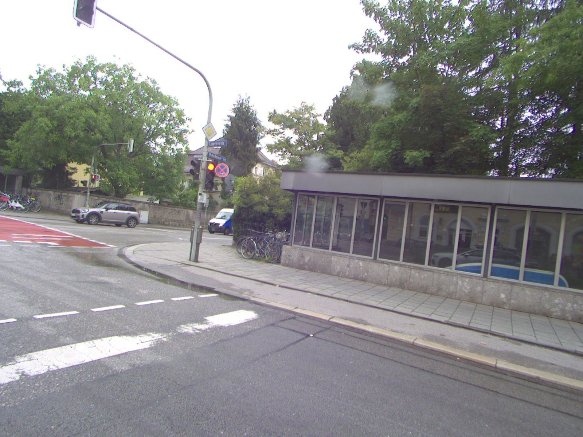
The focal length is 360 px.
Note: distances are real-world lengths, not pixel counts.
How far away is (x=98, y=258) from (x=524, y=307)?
1093 centimetres

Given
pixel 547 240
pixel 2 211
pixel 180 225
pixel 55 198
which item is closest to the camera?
pixel 547 240

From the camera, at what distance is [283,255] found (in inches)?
470

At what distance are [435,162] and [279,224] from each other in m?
7.32

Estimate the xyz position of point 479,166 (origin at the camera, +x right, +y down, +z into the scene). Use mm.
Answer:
(6425, -1696, 12356)

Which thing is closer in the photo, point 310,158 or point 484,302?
point 484,302

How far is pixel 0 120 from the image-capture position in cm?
3313

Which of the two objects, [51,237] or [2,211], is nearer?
[51,237]

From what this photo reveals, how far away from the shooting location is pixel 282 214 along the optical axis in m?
16.6

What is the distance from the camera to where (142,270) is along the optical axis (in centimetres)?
897

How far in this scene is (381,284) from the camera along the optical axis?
33.2ft

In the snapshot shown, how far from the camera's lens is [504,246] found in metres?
8.92

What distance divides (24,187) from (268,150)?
23197 mm

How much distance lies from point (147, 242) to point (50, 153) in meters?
16.8

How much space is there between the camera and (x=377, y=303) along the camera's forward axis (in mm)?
7808

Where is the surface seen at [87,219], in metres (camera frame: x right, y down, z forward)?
(-12.75, 0.07, 22.43)

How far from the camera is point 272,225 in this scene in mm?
17386

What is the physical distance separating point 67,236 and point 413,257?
13.4m

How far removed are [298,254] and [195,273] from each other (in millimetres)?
3666

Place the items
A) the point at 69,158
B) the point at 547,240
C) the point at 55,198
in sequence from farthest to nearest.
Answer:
the point at 69,158, the point at 55,198, the point at 547,240

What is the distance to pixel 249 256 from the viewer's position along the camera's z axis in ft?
43.9

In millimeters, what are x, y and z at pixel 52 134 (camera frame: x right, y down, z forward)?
(-16137, -5426, 24374)

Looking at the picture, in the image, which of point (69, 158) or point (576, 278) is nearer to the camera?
point (576, 278)
